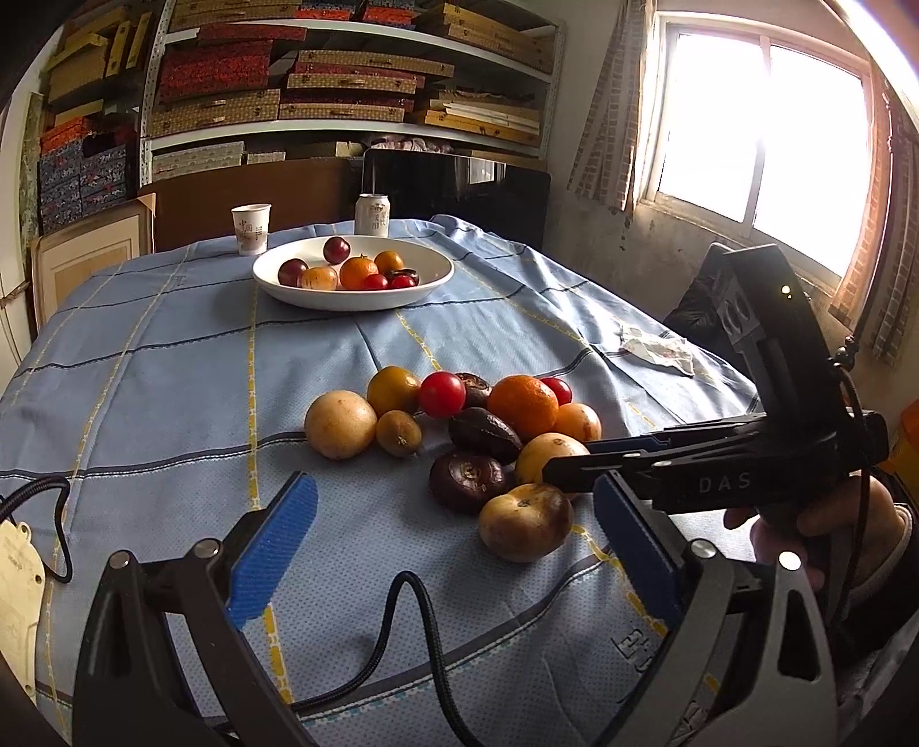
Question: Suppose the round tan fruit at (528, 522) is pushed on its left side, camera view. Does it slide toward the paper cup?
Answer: no

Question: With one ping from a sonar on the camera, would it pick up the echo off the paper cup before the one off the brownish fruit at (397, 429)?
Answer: no

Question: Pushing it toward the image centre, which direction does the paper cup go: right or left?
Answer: right

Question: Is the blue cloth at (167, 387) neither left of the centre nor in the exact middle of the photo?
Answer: no

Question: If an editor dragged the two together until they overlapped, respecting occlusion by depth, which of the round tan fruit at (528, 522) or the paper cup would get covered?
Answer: the paper cup

